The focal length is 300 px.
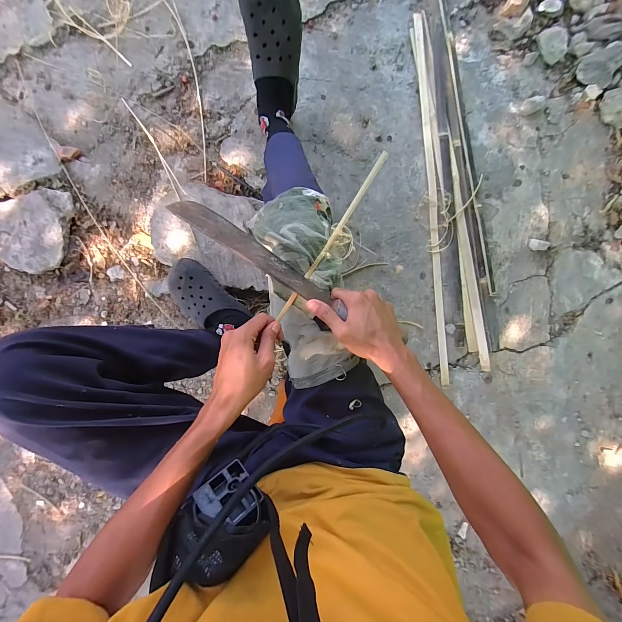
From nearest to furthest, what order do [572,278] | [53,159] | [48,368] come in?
[48,368] → [53,159] → [572,278]

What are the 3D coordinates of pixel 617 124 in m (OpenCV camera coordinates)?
(0.840, -0.510, 0.868)

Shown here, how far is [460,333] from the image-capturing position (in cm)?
83.5

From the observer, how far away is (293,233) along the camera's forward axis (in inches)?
17.47

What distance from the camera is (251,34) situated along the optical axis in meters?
0.625

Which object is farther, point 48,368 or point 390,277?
point 390,277

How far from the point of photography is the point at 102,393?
0.389 metres

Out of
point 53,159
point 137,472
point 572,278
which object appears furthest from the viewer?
point 572,278

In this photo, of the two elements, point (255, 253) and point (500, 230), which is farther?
point (500, 230)

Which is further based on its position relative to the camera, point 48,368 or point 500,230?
point 500,230

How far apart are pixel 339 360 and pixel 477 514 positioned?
9.61 inches

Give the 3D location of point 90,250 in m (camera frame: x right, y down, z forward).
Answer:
(-0.595, -0.162, 0.791)

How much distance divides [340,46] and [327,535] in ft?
3.685

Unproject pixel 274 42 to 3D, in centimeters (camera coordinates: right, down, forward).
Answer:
(-7.6, -55.3, 63.4)

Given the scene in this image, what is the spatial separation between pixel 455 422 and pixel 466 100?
916 mm

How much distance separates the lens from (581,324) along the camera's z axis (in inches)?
33.45

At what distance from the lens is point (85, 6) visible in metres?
0.814

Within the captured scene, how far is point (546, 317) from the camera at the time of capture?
33.50 inches

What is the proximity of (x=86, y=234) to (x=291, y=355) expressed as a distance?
0.697m

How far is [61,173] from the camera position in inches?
30.99

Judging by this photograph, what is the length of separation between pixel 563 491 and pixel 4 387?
123.4 centimetres

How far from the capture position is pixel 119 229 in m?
0.804

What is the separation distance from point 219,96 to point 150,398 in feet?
2.667
